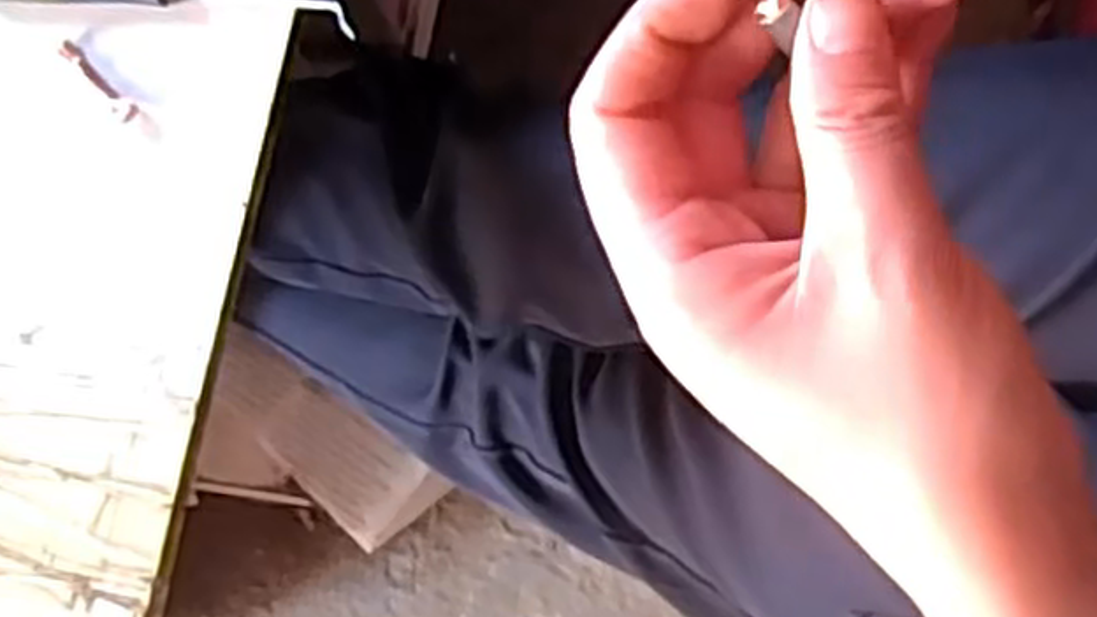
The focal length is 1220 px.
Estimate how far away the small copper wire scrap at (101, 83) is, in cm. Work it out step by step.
Opposite edges: (61, 43), (135, 119)
Real size ≈ 4.2 cm
Apparent size = √((135 - 61)² + (119 - 43)²) = 106 px
Distance = focal length · real size / apparent size = 1220 · 4.2 / 106 = 48.3 cm
